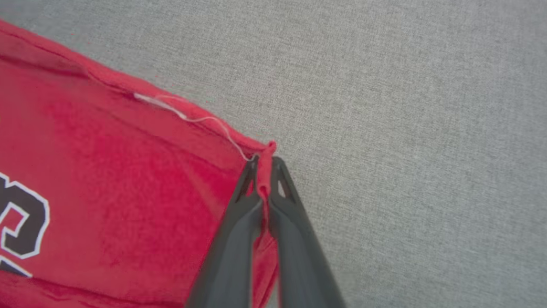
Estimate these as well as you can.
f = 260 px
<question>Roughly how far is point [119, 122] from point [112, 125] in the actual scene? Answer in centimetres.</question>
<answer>~0.6 cm</answer>
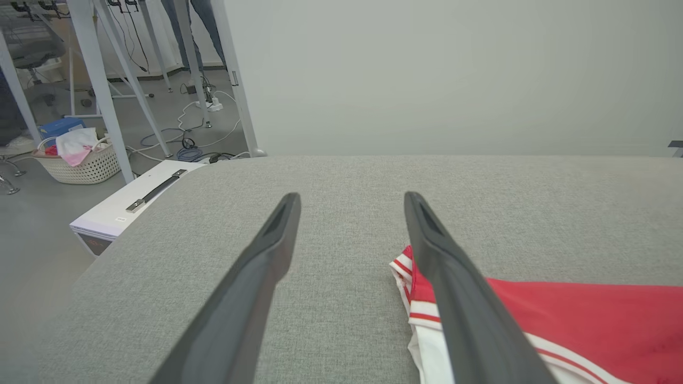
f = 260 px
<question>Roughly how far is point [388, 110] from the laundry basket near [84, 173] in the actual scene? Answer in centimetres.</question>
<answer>~125.5 cm</answer>
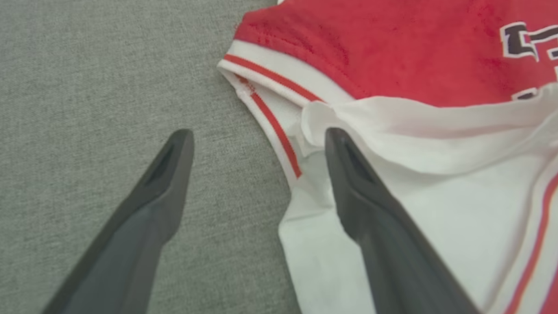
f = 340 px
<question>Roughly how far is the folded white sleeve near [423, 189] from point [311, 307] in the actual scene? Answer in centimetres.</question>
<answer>~6.6 cm</answer>
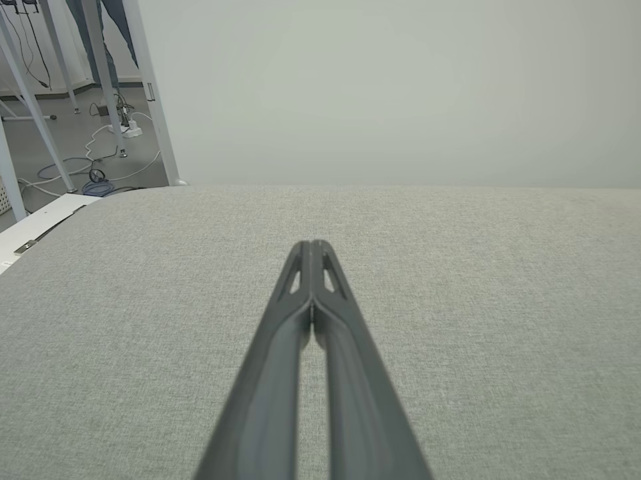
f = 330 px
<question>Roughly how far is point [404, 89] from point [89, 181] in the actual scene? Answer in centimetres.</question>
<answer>~130.1 cm</answer>
